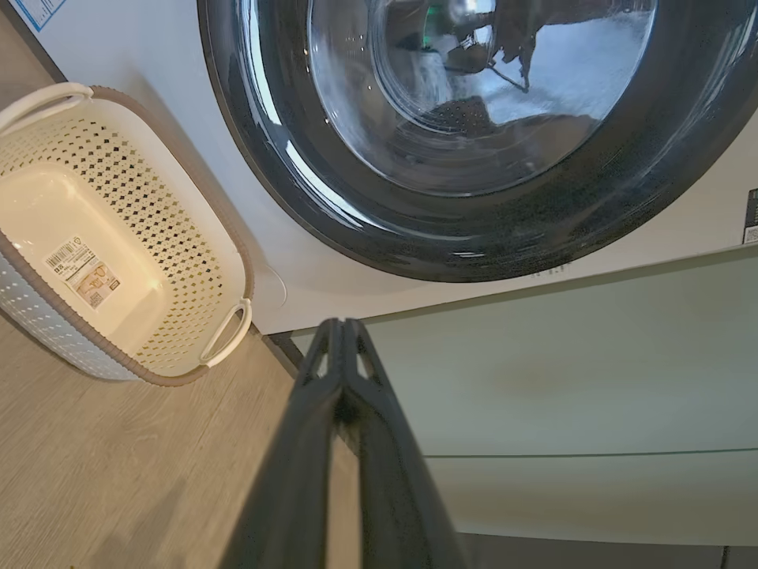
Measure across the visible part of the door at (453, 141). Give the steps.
True size ≈ 45.9 cm
Edge pixels: (234, 141), (733, 141)
Size in the image = 733 - 234 = 499 px
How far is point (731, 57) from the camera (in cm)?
28.0
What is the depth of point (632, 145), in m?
0.340
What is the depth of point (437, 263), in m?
0.449
